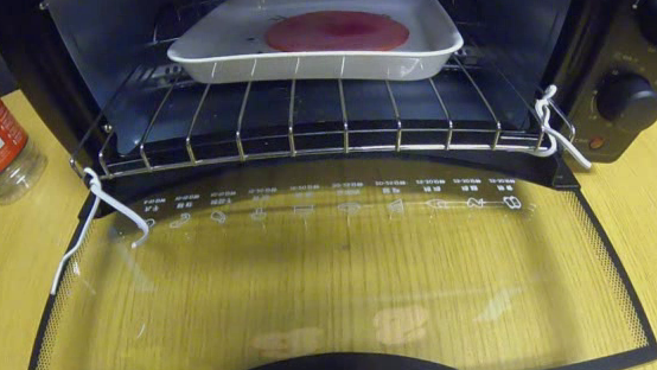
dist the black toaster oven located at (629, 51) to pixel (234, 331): 0.261m
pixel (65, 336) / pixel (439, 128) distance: 0.238m
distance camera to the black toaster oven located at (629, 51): 0.144m
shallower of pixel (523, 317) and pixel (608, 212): Pixel (523, 317)
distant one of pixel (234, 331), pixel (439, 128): Pixel (439, 128)
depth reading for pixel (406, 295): 0.167m
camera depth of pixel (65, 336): 0.155m
